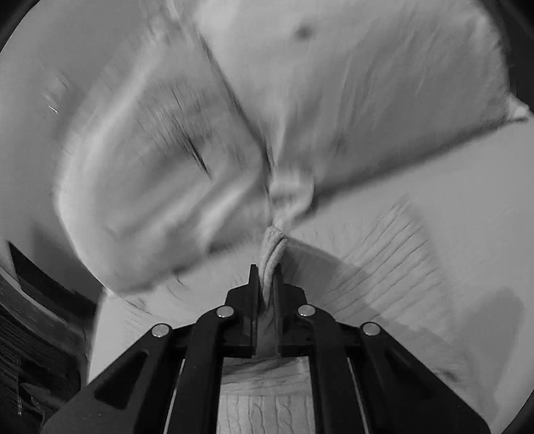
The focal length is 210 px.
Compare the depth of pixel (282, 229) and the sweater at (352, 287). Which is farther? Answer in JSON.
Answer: {"answer": "pixel (282, 229)"}
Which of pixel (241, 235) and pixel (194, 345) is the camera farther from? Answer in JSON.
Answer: {"answer": "pixel (241, 235)"}
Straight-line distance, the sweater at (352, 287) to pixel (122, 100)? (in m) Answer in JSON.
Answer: {"answer_m": 0.303}
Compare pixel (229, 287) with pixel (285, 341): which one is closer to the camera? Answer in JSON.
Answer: {"answer": "pixel (285, 341)"}
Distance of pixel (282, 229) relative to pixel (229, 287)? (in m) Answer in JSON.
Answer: {"answer_m": 0.087}
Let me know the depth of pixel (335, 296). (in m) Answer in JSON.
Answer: {"answer_m": 0.154}
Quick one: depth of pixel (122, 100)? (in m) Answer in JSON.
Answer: {"answer_m": 0.175}
